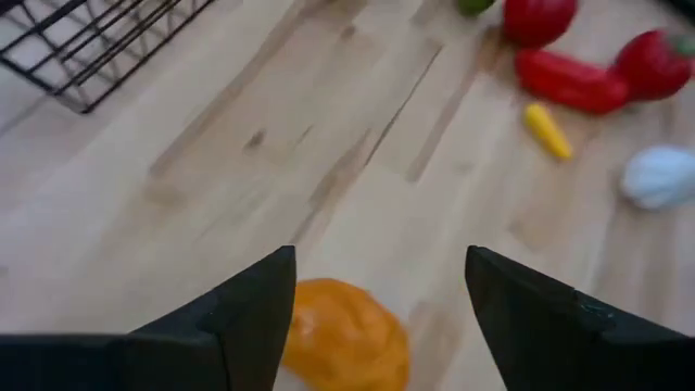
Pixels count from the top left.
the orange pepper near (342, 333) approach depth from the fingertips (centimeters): 6.2
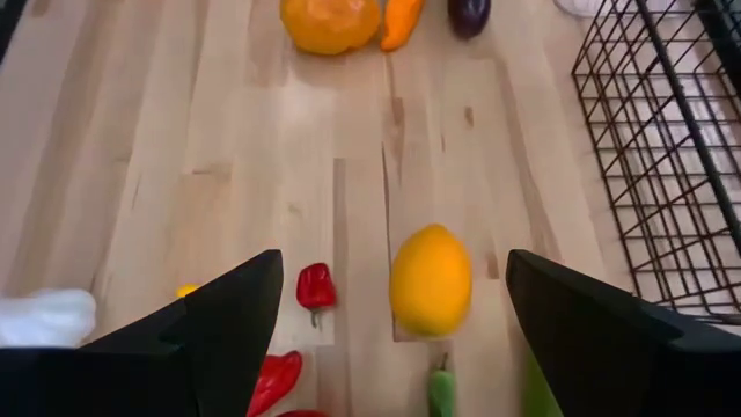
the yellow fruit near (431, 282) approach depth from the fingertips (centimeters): 11.3
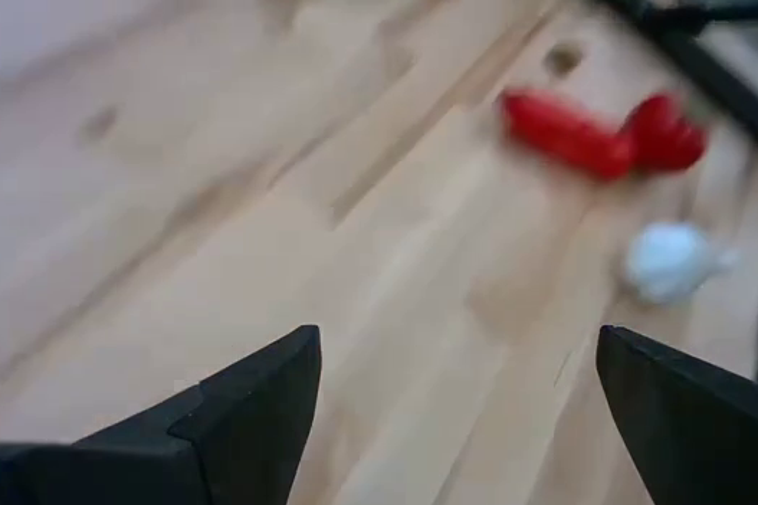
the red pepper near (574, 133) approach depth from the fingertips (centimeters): 27.4
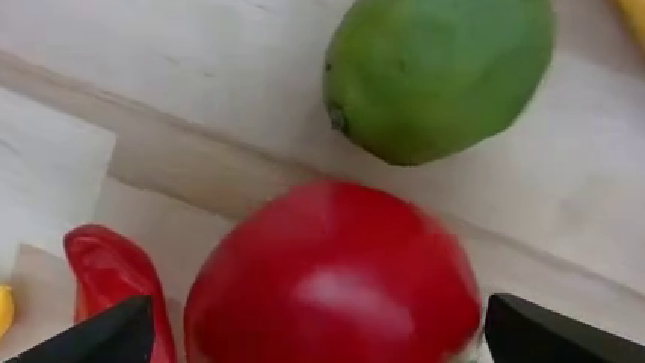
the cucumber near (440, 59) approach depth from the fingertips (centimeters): 1.2
